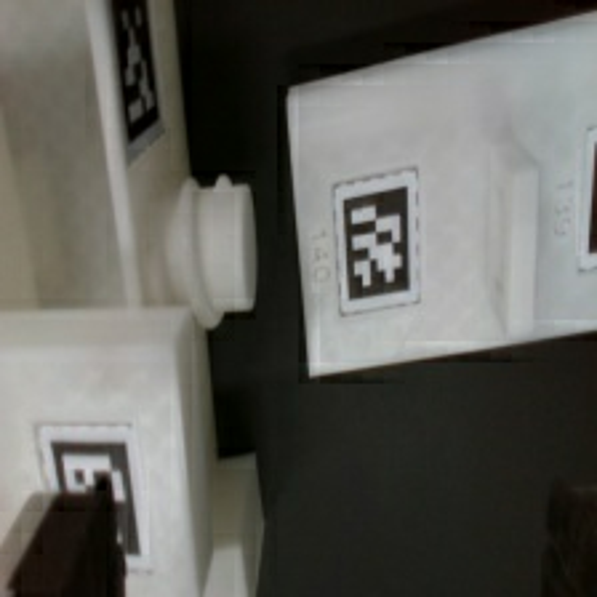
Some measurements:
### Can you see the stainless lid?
nope

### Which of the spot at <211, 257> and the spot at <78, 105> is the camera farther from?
the spot at <78, 105>

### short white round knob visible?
yep

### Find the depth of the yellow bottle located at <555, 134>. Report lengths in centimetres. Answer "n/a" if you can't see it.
n/a

